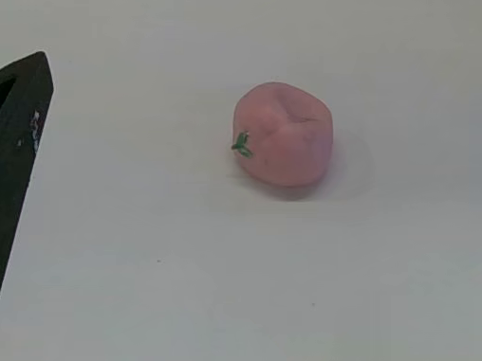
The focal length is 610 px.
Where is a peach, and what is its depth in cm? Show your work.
Location: (283, 134)
Edges: (276, 187), (288, 84)
Span in pixels = √((288 - 276)² + (187 - 84)²) = 104 px
Physical span ≈ 5.7 cm
Depth = focal length · physical span / span in pixels = 610 · 5.7 / 104 = 33.4 cm
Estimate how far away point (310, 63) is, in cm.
42.7
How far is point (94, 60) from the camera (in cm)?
43.4
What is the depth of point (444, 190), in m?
0.332
